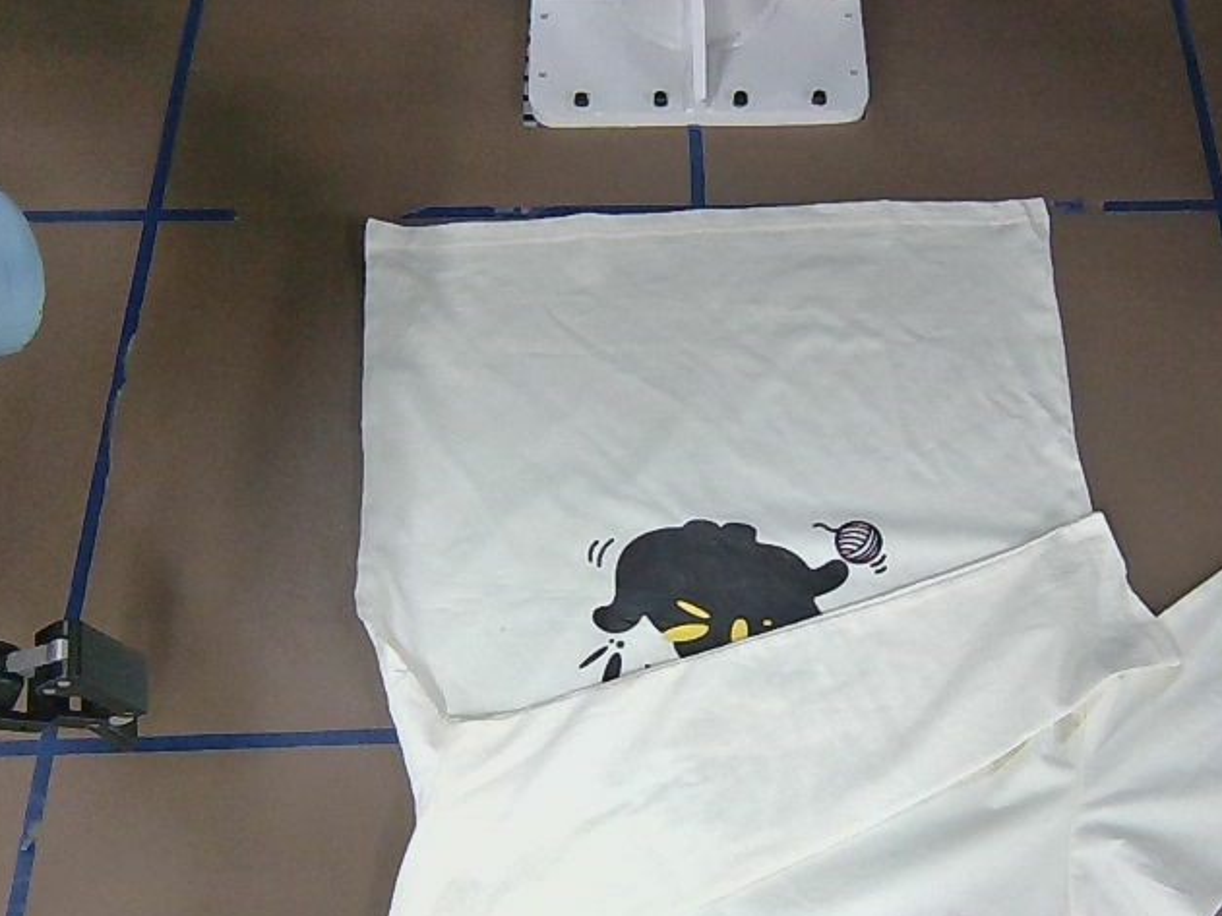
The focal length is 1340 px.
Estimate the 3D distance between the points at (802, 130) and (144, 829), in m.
0.669
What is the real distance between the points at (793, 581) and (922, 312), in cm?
23.1
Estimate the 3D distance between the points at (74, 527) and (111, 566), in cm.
4.3
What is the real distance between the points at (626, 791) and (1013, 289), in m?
0.458
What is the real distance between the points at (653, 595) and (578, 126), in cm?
39.4
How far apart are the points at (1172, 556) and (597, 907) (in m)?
0.435
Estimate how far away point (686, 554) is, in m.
0.877
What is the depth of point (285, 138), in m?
1.010
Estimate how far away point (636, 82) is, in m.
1.026
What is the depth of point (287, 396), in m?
0.919
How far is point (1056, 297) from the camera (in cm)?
97.4
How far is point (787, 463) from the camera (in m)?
0.908
